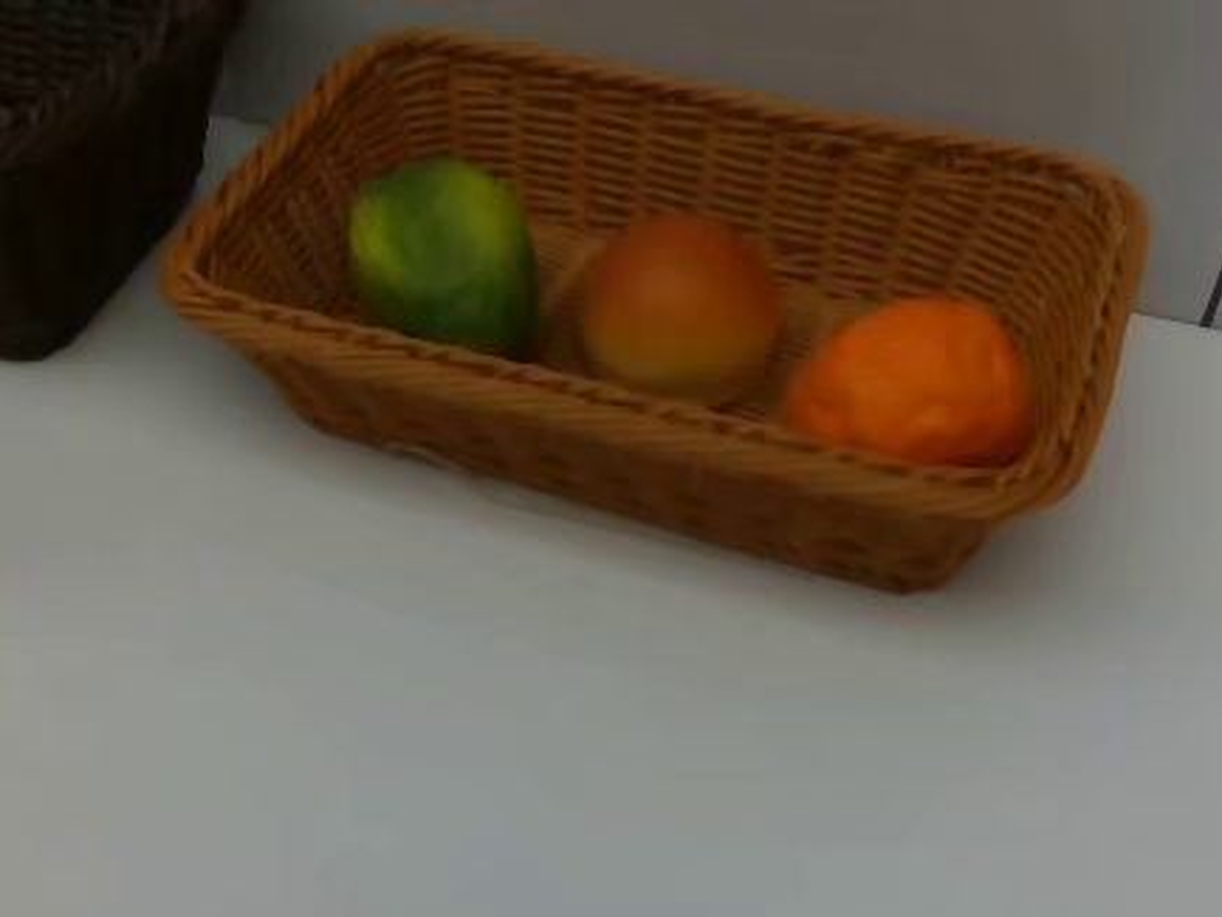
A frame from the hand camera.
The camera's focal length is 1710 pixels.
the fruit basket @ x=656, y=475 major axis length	28.1cm.
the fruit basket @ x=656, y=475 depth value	52.0cm.
